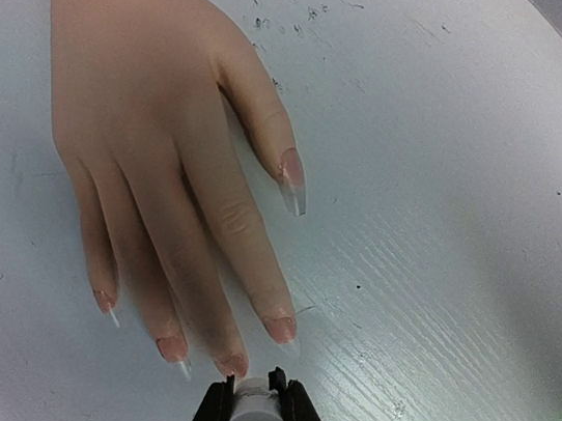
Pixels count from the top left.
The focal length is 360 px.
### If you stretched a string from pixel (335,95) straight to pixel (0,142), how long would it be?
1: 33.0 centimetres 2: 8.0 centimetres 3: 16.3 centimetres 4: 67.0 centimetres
3: 16.3 centimetres

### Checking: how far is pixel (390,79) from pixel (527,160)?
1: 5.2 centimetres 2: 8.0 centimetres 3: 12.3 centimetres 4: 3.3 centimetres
2: 8.0 centimetres

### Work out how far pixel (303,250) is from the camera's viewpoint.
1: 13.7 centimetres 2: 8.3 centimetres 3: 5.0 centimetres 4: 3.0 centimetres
1: 13.7 centimetres

